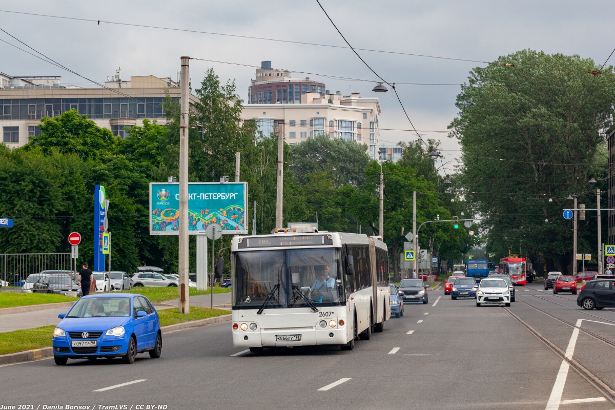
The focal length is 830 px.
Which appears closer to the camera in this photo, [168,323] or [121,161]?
[168,323]

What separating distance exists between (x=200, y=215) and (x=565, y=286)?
28129mm

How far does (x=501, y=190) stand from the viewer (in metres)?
73.9

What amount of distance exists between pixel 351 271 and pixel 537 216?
60654 millimetres

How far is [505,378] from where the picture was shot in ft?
40.5

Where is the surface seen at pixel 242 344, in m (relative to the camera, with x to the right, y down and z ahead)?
(-1.32, 2.82, 16.88)

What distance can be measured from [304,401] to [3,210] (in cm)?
5420

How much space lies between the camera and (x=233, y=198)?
47719 mm

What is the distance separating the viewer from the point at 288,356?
1692cm

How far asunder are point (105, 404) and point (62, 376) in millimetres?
3943

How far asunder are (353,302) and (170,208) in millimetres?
30986

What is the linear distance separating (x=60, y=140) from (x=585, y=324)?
55.5 meters

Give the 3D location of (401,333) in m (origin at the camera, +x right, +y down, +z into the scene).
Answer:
(2.57, 3.53, 22.92)

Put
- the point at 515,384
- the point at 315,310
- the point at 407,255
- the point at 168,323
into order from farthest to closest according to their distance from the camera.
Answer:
1. the point at 407,255
2. the point at 168,323
3. the point at 315,310
4. the point at 515,384

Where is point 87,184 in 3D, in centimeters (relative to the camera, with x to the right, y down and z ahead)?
(-1765, -166, 6681)

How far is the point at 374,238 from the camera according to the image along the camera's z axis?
25.4 meters

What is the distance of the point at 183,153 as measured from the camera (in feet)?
90.7

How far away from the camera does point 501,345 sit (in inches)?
724

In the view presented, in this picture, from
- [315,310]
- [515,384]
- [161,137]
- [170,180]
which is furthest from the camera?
[161,137]

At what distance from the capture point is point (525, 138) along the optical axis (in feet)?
233

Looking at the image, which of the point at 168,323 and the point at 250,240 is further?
the point at 168,323

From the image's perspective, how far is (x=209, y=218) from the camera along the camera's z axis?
157 feet

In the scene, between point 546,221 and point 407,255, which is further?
point 546,221
